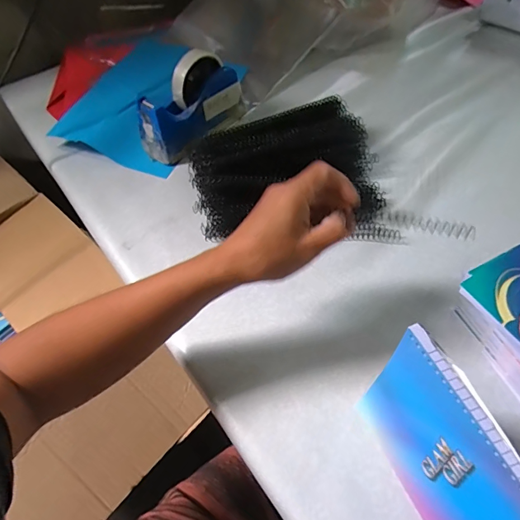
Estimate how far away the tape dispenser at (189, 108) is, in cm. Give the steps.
Opposite edges: (231, 67), (146, 153)
Actual size ≈ 17.1 cm
Size in the image = √((231 - 146)² + (153 - 67)²) = 121 px
Focal length ≈ 400 px
Distance from the camera = focal length · actual size / size in the image = 400 · 17.1 / 121 = 56.5 cm
